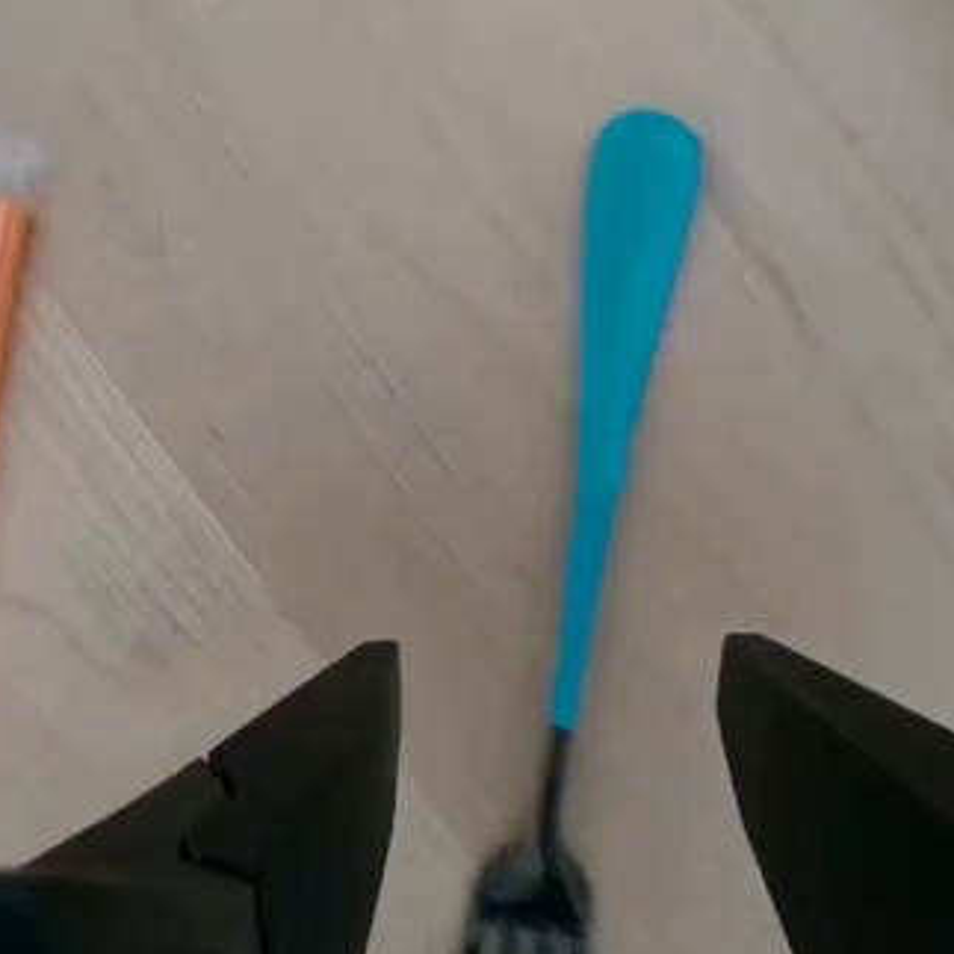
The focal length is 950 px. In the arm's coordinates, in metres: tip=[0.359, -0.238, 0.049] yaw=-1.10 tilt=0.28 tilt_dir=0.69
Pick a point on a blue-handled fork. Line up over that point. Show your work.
Blue-handled fork: pixel (595, 577)
Where the gripper would land: (548, 599)
Offset right in the picture: about 0.007 m
Offset up in the picture: about 0.004 m
Picture right, in the arm's axes = (cos(yaw), sin(yaw)) = (cos(-1.10), sin(-1.10)) = (0.454, -0.891)
Picture up, in the arm's axes = (-sin(yaw), cos(yaw)) = (0.891, 0.454)
Move = offset right * picture right + offset up * picture up = 0.007 * (0.454, -0.891) + 0.004 * (0.891, 0.454) = (0.007, -0.004) m
Target = tip + move = (0.359, -0.238) + (0.007, -0.004) = (0.366, -0.242) m
Distance to move = sqrt(0.007^2 + (-0.004)^2) = 0.008 m
Lined up already (within 0.02 m)? 0.008 < 0.02, so yes
